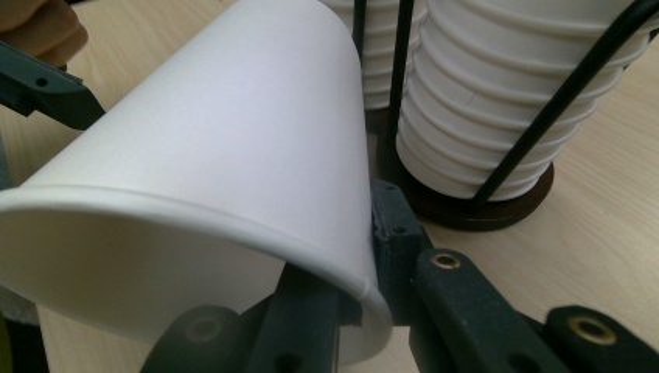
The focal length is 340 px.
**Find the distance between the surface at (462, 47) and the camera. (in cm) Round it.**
about 13 cm

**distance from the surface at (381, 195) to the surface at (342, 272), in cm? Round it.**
about 4 cm

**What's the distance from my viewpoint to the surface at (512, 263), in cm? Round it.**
about 18 cm

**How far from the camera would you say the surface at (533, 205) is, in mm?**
about 191 mm

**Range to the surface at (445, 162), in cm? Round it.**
about 17 cm

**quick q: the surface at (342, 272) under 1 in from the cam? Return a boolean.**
false

